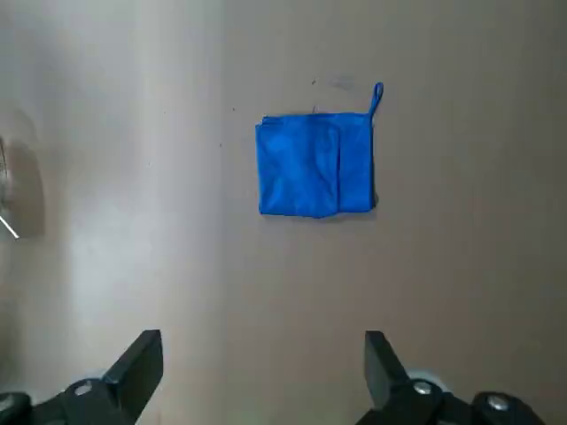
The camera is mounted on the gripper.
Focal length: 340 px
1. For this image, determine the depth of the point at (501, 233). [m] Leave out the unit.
0.522
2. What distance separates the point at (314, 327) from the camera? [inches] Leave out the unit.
22.3
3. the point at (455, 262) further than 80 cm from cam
No.
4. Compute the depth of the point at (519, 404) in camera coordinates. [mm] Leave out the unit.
89
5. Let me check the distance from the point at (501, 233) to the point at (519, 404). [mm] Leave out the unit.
511
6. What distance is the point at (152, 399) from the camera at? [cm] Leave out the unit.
60.7
